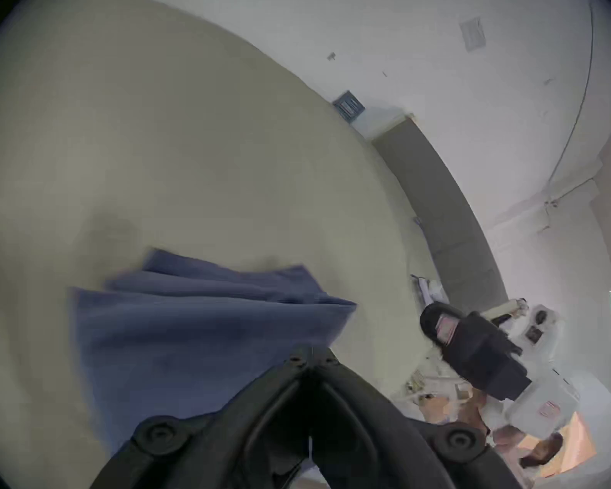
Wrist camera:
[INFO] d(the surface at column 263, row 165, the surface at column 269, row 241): 125 mm
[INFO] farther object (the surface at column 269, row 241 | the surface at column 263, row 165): The surface at column 263, row 165
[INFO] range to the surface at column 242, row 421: 50 mm
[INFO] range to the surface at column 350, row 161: 650 mm
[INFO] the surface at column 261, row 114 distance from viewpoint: 370 mm
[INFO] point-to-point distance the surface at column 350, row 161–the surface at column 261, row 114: 360 mm
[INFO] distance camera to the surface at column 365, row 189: 633 mm
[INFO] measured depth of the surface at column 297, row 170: 364 mm
